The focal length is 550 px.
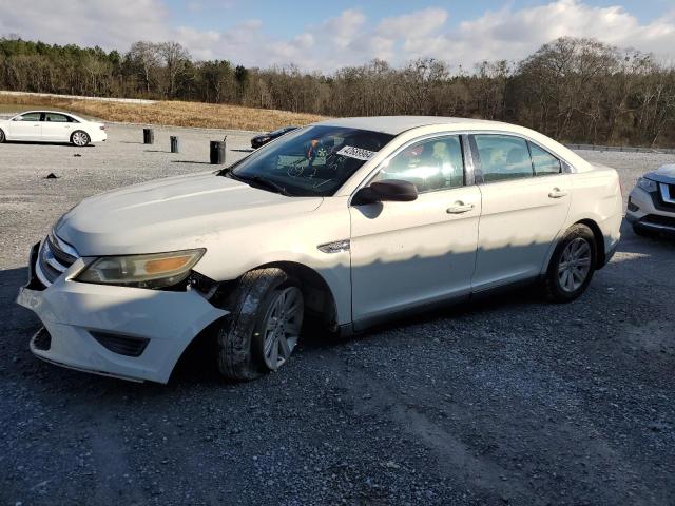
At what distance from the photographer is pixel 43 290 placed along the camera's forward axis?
308 centimetres

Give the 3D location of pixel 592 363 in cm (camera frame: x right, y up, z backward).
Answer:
(189, -82, -410)

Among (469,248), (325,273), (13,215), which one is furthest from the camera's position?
(13,215)

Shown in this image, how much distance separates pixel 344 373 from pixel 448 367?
2.49ft

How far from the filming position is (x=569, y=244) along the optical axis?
16.8 ft

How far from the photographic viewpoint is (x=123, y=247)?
118 inches

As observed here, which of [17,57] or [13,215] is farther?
[17,57]

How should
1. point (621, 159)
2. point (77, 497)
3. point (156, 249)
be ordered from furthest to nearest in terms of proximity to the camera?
point (621, 159), point (156, 249), point (77, 497)

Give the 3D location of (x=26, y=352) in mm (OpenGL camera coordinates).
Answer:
(-2074, -666, -3689)

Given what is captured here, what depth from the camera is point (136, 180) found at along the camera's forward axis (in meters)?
12.8

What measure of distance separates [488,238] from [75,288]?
9.92 ft

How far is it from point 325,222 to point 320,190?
334mm

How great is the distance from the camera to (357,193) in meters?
3.72

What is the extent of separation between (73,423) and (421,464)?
1.85m

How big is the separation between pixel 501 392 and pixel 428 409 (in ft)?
1.87

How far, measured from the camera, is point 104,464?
2654mm

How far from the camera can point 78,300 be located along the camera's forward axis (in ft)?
9.52

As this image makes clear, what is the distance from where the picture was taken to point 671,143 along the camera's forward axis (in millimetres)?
61375

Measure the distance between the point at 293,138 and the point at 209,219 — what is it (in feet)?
5.39

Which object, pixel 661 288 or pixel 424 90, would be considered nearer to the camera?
pixel 661 288

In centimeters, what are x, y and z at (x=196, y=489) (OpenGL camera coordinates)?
(-64, -108, -253)

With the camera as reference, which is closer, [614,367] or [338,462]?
[338,462]

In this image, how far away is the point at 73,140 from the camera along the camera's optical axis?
2141 cm
